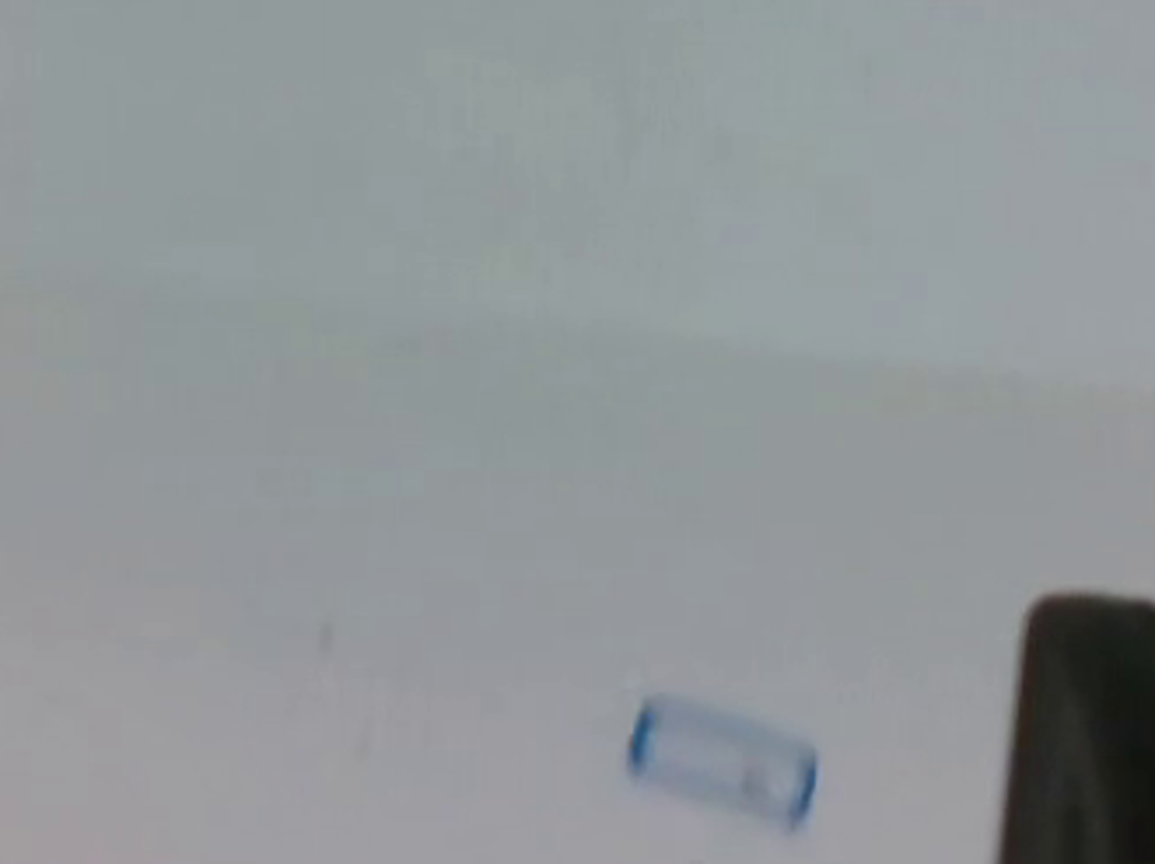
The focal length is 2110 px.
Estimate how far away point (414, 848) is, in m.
0.394
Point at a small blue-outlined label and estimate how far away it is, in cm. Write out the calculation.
Position in the image: (722, 760)
Edges: (633, 730), (813, 788)
Size in the image = √((813 - 633)² + (788 - 730)²) = 189 px
Actual size ≈ 3.7 cm
Depth = focal length × actual size / size in the image = 2110 × 3.7 / 189 = 41.3 cm
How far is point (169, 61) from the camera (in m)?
0.542
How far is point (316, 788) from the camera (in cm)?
40.5
